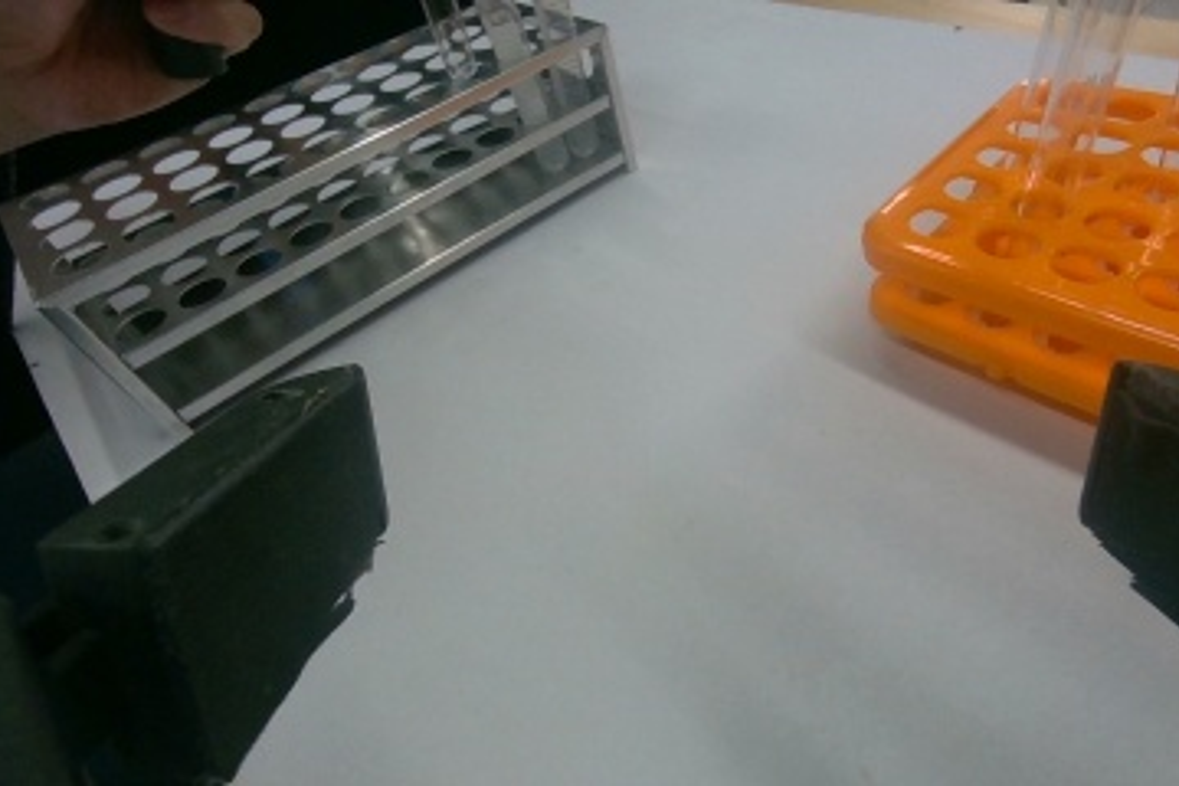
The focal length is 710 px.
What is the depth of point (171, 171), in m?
0.282
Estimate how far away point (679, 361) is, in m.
0.268
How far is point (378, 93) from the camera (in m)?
0.305
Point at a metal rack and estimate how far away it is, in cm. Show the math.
Location: (312, 211)
Edge pixels: (59, 330), (616, 90)
Apparent size = sqrt((616 - 59)**2 + (330 - 90)**2) = 607 px
Real size ~ 24.1 cm
Depth = focal length * real size / apparent size = 710 * 24.1 / 607 = 28.2 cm
